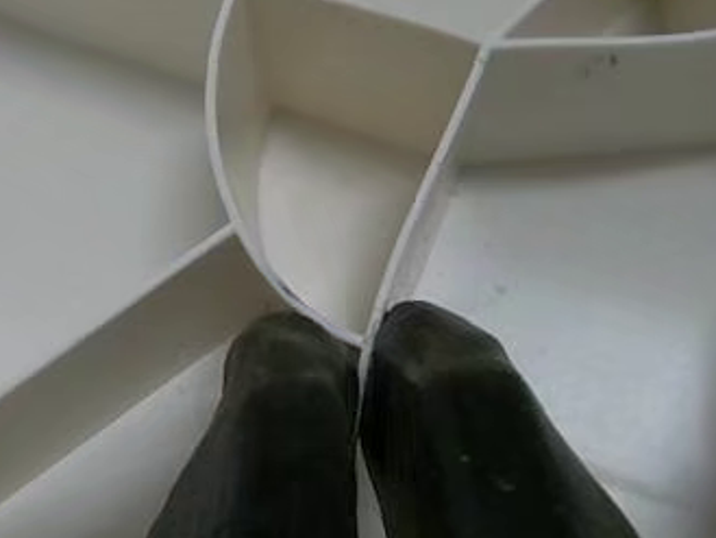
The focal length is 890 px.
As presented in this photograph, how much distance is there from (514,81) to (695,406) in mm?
45

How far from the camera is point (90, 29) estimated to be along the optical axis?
12.8cm

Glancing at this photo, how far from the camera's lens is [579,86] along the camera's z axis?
0.364 feet

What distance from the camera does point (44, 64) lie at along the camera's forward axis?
0.421 feet

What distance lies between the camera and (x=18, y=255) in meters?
0.116

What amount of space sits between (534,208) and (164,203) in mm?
49

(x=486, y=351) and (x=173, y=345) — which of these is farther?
(x=173, y=345)

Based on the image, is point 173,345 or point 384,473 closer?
point 384,473

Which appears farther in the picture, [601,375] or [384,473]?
[601,375]

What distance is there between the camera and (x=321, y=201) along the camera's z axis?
0.399 feet

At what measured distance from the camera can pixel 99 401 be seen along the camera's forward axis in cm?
11.2

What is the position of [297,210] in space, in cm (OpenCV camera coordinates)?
(-0.9, -0.8, 12.1)

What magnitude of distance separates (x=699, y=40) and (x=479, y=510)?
0.069 metres

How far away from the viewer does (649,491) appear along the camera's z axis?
0.104m

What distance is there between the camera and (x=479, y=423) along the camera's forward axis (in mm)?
68

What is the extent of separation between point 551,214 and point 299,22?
0.042 m

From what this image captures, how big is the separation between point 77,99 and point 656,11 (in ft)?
0.276

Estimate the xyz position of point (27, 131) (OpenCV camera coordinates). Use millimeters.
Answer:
(-48, -20, 124)

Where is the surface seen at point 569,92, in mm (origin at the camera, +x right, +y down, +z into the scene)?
(26, -22, 112)

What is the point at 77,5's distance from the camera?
128 mm
